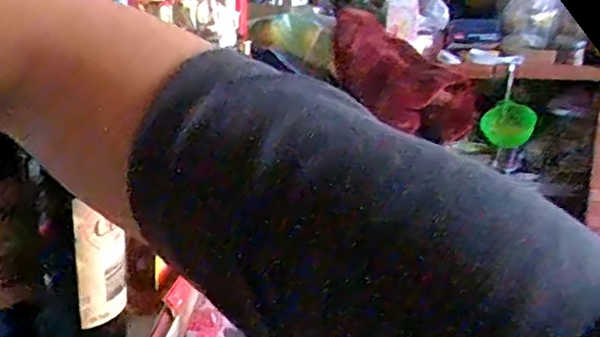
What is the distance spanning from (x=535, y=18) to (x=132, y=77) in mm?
1829

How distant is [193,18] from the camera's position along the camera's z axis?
36.82 inches

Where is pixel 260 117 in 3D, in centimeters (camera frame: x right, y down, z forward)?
(-1.6, -2.1, 24.7)

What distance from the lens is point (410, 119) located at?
1.488 meters

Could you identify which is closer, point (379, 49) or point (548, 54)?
point (379, 49)

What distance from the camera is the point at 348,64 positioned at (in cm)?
136.8

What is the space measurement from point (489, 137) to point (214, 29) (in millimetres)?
1181

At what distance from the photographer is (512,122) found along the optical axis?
184.0cm

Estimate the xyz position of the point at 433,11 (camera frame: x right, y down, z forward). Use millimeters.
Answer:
(404, -474, 1821)

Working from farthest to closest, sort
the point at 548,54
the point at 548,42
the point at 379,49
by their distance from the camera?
the point at 548,42 → the point at 548,54 → the point at 379,49

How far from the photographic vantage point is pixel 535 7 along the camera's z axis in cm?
182.1

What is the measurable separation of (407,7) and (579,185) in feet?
2.570

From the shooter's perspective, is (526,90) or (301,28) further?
(526,90)

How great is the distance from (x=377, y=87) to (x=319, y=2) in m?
0.574

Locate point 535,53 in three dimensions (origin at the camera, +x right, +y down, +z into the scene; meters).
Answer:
(0.683, -0.335, 1.752)

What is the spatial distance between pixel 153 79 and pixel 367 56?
1144 mm

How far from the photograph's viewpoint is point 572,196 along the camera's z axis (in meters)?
1.894

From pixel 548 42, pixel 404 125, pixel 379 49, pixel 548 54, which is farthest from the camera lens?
pixel 548 42

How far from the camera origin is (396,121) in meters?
1.486

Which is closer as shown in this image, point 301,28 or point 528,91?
point 301,28

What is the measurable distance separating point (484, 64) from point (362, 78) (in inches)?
22.48

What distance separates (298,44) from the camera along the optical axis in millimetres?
1461

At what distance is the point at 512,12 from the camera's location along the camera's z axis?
1836mm
